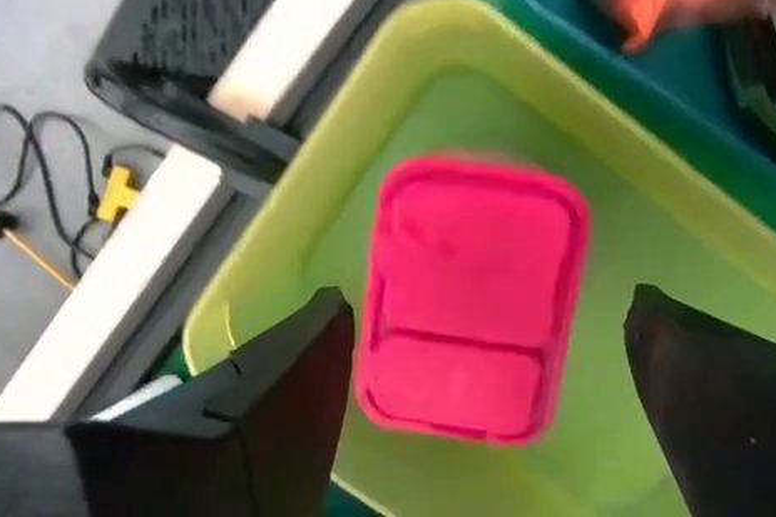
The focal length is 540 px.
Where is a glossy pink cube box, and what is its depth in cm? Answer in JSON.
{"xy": [472, 295], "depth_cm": 11.8}
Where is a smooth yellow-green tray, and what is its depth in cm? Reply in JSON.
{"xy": [701, 250], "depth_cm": 19.8}
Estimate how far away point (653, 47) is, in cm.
18.5
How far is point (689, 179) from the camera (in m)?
0.131
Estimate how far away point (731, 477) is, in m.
0.073
